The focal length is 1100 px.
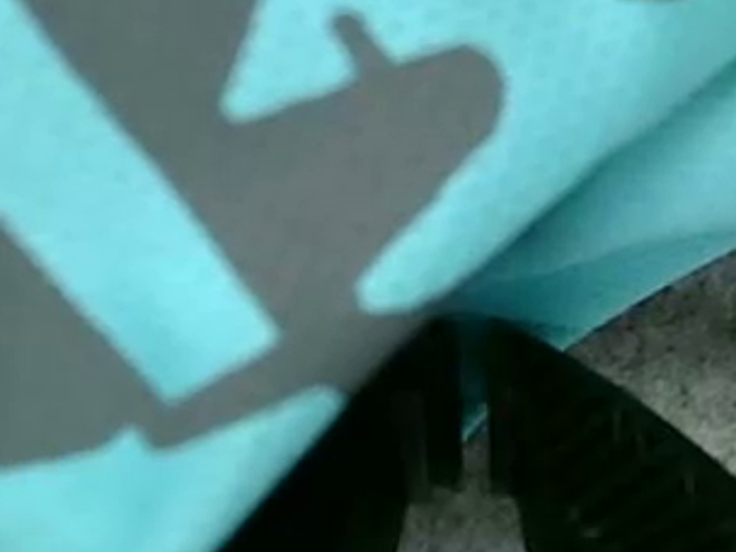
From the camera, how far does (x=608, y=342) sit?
124 millimetres

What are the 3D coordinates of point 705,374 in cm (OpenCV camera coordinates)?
(3.9, 1.1, 12.4)

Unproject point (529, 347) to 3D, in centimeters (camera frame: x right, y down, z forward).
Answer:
(1.7, 0.8, 11.9)

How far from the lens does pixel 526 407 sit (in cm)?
11.1

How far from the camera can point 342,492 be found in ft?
0.335

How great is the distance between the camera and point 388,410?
0.114m

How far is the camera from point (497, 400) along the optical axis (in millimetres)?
115

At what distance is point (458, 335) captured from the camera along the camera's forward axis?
12.4 centimetres

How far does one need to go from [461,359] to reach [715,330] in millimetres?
29

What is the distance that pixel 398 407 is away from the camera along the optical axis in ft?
0.373

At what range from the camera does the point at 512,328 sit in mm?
122

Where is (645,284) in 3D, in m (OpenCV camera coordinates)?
(0.030, 0.001, 0.120)

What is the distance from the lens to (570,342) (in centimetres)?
12.4
